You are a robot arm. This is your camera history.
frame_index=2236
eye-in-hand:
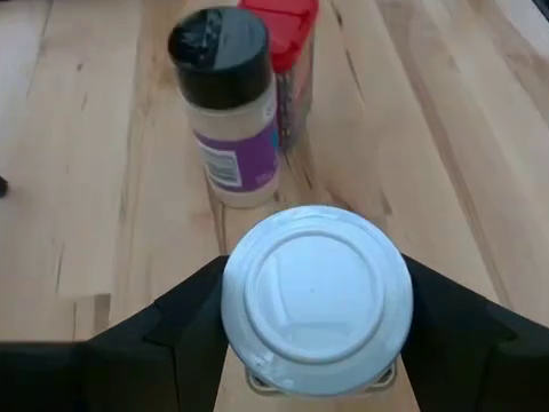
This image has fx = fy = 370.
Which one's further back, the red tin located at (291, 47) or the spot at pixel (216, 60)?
Looks like the red tin located at (291, 47).

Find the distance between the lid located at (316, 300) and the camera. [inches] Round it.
The depth is 3 inches.

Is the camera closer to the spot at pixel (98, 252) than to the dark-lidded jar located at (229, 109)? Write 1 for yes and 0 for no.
0

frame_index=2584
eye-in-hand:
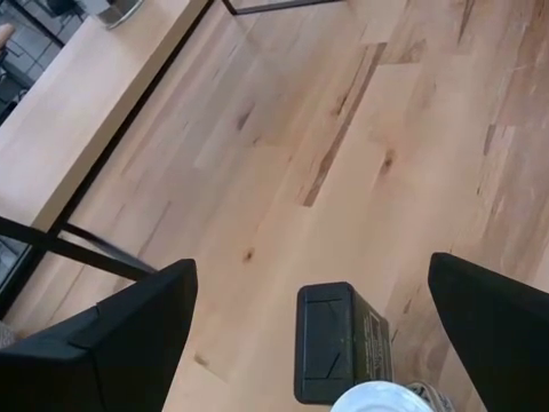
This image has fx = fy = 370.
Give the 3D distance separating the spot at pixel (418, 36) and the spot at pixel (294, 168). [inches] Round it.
I get 7 inches.

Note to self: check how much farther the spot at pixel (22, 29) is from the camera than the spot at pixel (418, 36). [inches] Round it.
It's 102 inches deeper.

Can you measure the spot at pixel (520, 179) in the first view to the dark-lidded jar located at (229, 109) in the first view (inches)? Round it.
Around 8 inches.

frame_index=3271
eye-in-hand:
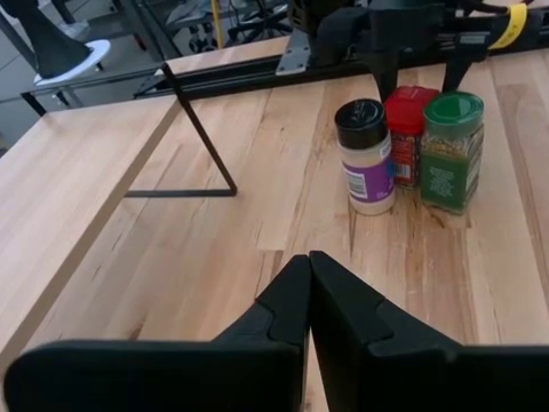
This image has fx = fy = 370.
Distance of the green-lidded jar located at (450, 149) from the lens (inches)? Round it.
Close to 12 inches.

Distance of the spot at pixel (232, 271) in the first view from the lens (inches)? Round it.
4 inches or so.

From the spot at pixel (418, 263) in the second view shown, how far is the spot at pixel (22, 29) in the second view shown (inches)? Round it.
Around 146 inches, point to point.

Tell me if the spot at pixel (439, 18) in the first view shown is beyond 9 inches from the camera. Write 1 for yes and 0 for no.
1

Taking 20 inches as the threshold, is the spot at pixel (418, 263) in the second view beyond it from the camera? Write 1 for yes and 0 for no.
0

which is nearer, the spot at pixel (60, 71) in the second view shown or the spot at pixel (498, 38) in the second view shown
The spot at pixel (498, 38) in the second view shown is nearer.

